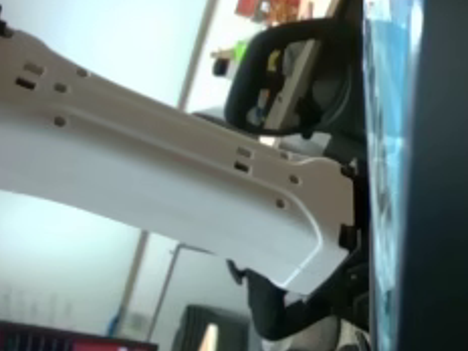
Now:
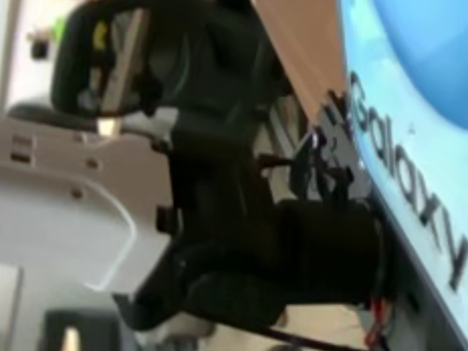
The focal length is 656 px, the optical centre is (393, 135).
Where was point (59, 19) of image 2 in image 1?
[241, 41]
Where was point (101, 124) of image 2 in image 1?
[263, 140]
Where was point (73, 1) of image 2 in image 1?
[255, 26]
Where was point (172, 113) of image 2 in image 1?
[325, 138]
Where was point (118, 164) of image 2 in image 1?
[313, 182]
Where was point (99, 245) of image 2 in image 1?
[291, 249]
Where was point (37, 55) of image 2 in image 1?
[217, 71]
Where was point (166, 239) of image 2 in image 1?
[345, 253]
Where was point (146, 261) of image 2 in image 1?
[325, 269]
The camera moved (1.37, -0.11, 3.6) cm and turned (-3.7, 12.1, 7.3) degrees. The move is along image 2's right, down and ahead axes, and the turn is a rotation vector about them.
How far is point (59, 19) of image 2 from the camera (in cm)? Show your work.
Match in image 1: (241, 41)
Lens distortion: small
Without the rotation = (241, 41) rotated by (3.7, -12.1, -7.3) degrees = (68, 19)
Shift in x = 68 - 59 = 9 px, too small to triangulate
Estimated depth ≈ 201.9 cm
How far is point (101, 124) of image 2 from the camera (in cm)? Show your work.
Match in image 1: (263, 140)
Lens distortion: small
Without the rotation = (263, 140) rotated by (3.7, -12.1, -7.3) degrees = (110, 123)
Shift in x = 110 - 101 = 9 px, too small to triangulate
Estimated depth ≈ 186.5 cm
